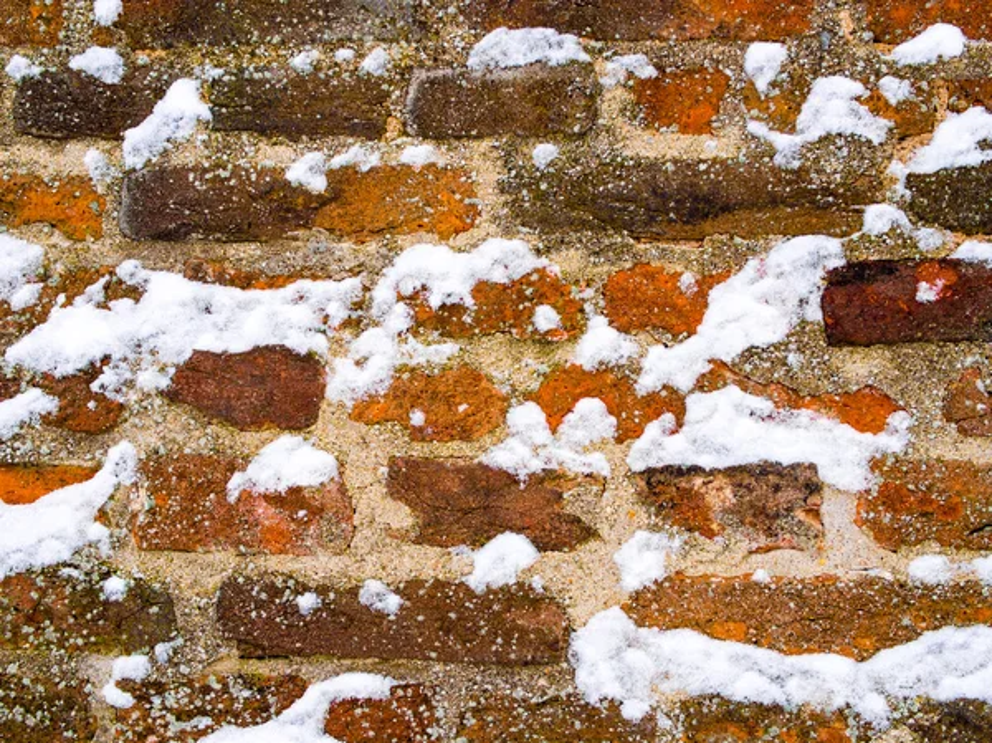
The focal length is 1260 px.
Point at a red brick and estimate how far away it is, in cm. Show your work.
Pixel: (293, 206)
Edge pixels: (121, 206), (475, 206)
Size in the image = 475 - 121 = 354 px
True size ≈ 22.5 cm
Distance from the camera = focal length · true size / size in the image = 1260 · 22.5 / 354 = 80.1 cm
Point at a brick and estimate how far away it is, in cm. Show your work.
Pixel: (696, 197)
Edge pixels: (505, 191), (878, 197)
Size in the image = √((878 - 505)² + (197 - 191)²) = 373 px
True size ≈ 23.3 cm
Distance from the camera = focal length · true size / size in the image = 1260 · 23.3 / 373 = 78.7 cm
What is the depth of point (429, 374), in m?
0.79
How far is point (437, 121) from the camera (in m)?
0.79
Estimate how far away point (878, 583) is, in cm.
77.5
